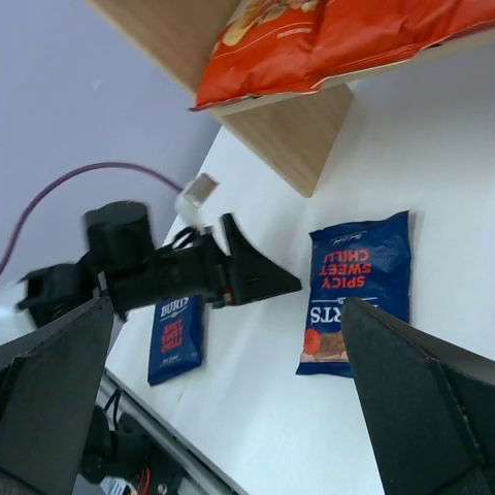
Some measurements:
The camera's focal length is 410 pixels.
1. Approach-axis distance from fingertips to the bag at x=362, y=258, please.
The axial distance from the jaws to the bag at x=362, y=258 is 22.0 cm.
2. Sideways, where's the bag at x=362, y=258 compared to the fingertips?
The lateral move that lines the hand up with the bag at x=362, y=258 is 15.9 cm to the right.
